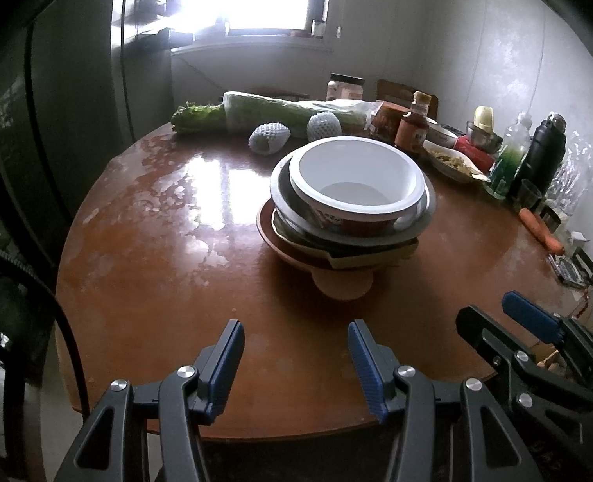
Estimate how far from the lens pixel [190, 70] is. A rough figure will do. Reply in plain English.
Pixel [190, 70] has a depth from the camera of 101cm.
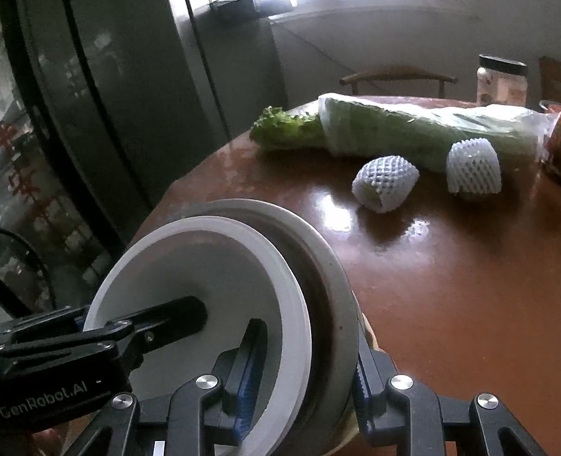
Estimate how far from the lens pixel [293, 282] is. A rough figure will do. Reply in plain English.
Pixel [293, 282] has a depth from the camera of 9cm.
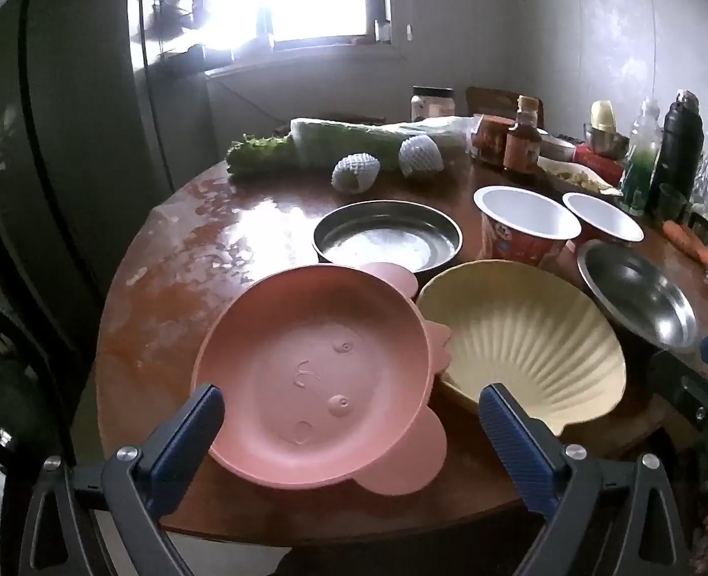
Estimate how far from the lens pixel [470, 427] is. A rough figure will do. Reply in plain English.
Pixel [470, 427] has a depth from the camera of 16cm.
